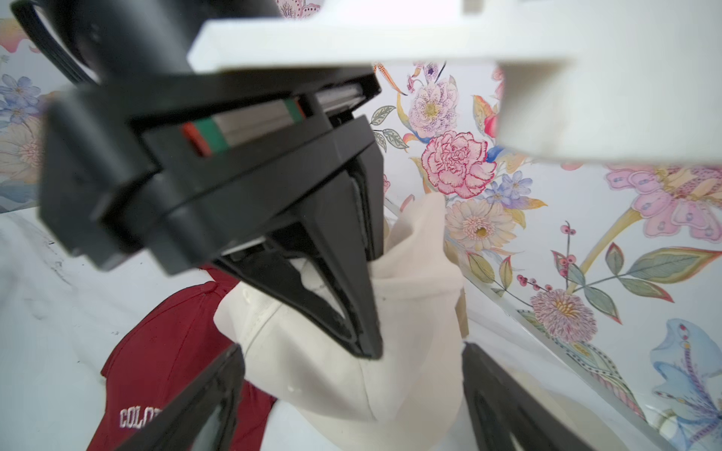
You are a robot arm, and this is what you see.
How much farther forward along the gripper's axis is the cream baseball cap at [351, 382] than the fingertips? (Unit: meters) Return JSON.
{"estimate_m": 0.007}

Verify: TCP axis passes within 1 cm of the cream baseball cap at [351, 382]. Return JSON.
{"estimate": false}

